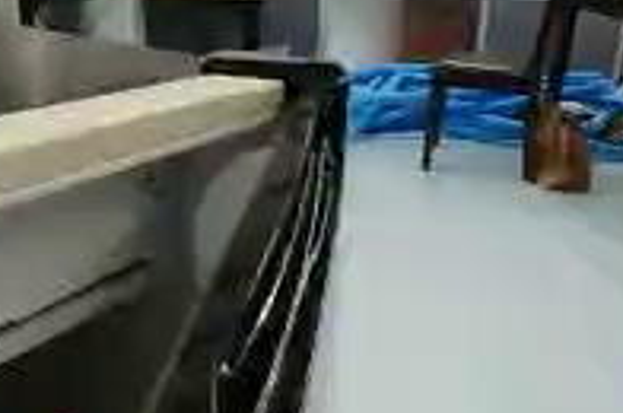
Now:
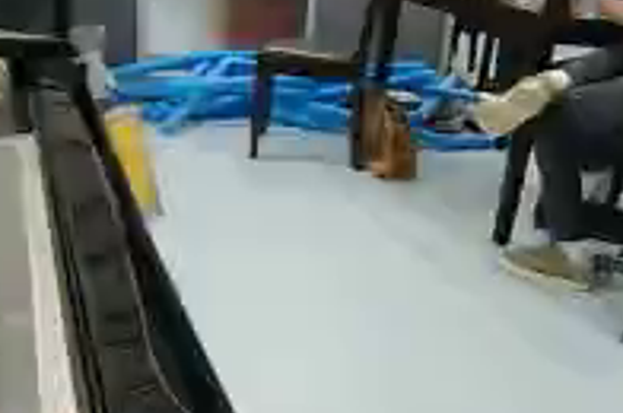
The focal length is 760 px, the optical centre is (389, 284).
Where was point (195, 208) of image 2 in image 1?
[368, 221]
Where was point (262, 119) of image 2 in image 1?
[434, 132]
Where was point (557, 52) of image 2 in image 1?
out of view
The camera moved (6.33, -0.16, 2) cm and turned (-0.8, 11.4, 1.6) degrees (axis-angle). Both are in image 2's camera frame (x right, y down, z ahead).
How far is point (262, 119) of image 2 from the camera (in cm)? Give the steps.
Same point in image 1: (434, 132)
Lens distortion: small
Corrected for the turn = (434, 132) rotated by (0.8, -11.4, -1.6) degrees = (277, 120)
Parallax in x = 277 − 262 = 15 px
Pixels from centre = 277 − 389 = -112 px
Depth = (focal length × move right − pixels from centre × move ahead) / parallax = (760 × 6.33 − (-112) × 2) / 15 = (4810.8 − (-224)) / 15 = 5034.8 / 15 = 335.7 cm
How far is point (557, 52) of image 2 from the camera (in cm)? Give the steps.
Same point in image 1: out of view, so can't triangulate
Depth by eye ≈ 238.2 cm
